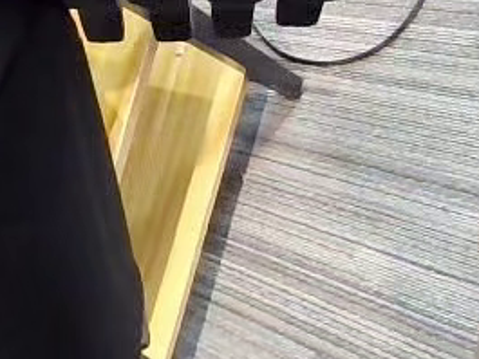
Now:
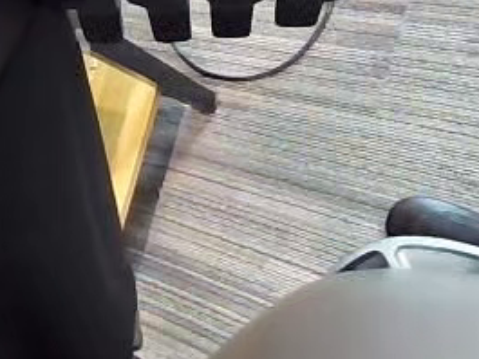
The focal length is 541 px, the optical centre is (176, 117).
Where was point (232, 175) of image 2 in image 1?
[319, 162]
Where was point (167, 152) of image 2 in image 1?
[250, 139]
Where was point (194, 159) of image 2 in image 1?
[279, 146]
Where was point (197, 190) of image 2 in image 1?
[283, 177]
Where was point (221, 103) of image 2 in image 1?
[307, 89]
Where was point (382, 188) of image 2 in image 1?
out of view
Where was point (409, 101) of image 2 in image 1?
out of view
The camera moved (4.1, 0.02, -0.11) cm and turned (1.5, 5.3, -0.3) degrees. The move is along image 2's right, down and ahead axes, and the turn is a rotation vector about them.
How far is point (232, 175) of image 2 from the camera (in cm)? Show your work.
In image 1: (319, 162)
Lens distortion: small
Without the rotation = (319, 162) rotated by (-1.5, -5.3, 0.3) degrees = (267, 176)
Parallax in x = 267 - 232 = 35 px
Pixels from centre = 267 - 176 = 91 px
Depth = (focal length * move right - pixels from centre * move ahead) / parallax = (541 * 4.1 - 91 * (-0.11)) / 35 = (2218.1 - (-10.01)) / 35 = 2228.11 / 35 = 63.7 cm
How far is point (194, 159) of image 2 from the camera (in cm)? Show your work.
In image 1: (279, 146)
Lens distortion: small
Without the rotation = (279, 146) rotated by (-1.5, -5.3, 0.3) degrees = (228, 160)
Parallax in x = 228 - 194 = 34 px
Pixels from centre = 228 - 176 = 52 px
Depth = (focal length * move right - pixels from centre * move ahead) / parallax = (541 * 4.1 - 52 * (-0.11)) / 34 = (2218.1 - (-5.72)) / 34 = 2223.82 / 34 = 65.4 cm
